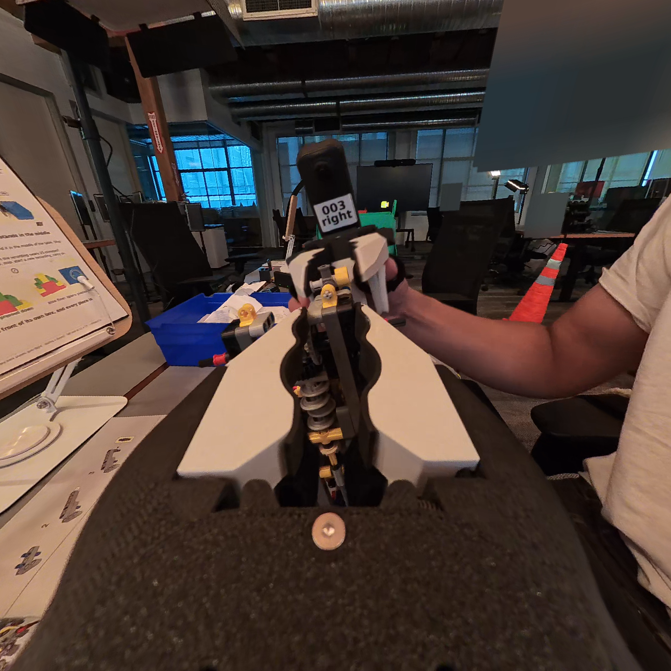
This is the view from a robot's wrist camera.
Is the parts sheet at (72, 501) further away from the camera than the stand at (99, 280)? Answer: No.
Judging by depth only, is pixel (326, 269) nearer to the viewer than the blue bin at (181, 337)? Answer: Yes.
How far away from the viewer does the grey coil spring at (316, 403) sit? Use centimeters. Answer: 15.8 centimeters.
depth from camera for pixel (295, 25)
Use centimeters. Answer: 269.2 centimeters.
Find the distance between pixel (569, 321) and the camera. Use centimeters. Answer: 34.6 centimeters.
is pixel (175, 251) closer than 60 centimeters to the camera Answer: No.
